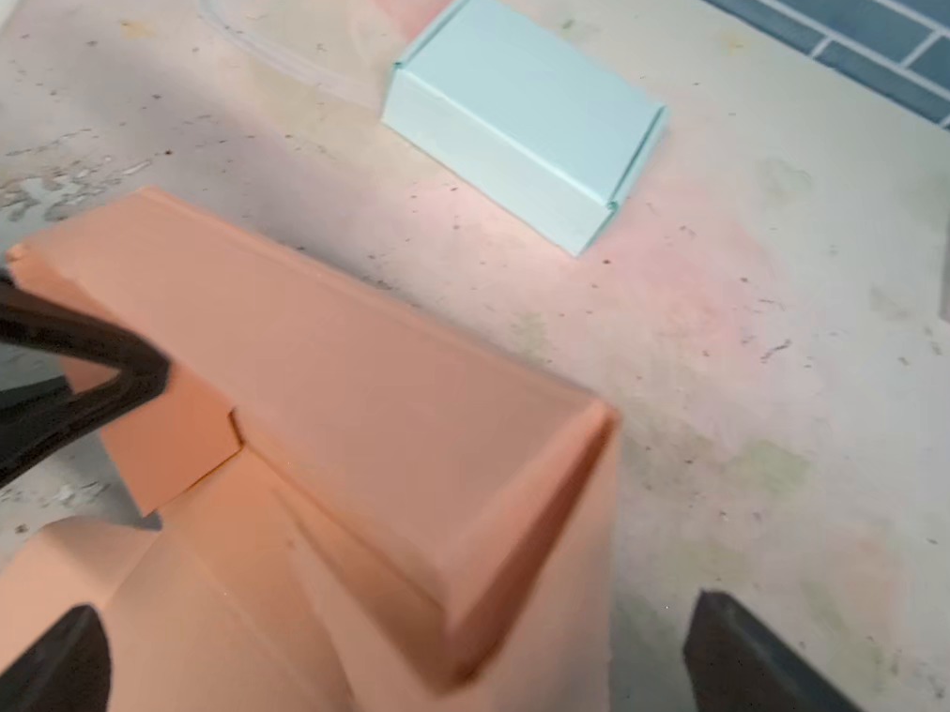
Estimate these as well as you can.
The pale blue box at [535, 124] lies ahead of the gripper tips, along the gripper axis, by 312 millimeters.
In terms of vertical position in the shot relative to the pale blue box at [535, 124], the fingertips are further down.
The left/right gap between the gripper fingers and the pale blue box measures 91 millimeters to the right.
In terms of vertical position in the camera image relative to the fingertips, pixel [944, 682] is further down.
